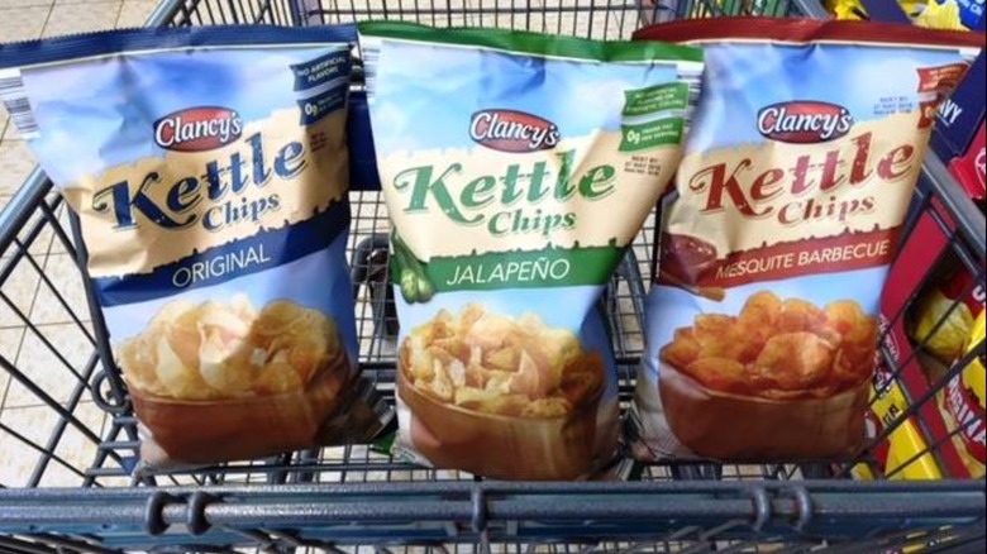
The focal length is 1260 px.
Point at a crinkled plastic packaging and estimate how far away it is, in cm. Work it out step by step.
Pixel: (516, 232)
Edge pixels: (497, 474), (532, 34)
Size in pixels = √((532 − 497)² + (474 − 34)²) = 441 px
Actual size ≈ 30.3 cm
Depth = focal length × actual size ÷ size in pixels = 1260 × 30.3 ÷ 441 = 86.6 cm
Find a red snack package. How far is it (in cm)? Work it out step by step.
Pixel: (786, 230)
Edge pixels: (718, 458), (847, 22)
Size in pixels = √((847 − 718)² + (458 − 22)²) = 455 px
Actual size ≈ 31.7 cm
Depth = focal length × actual size ÷ size in pixels = 1260 × 31.7 ÷ 455 = 87.8 cm
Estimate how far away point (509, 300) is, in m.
0.870
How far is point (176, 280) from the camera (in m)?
0.884
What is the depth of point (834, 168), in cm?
86.4
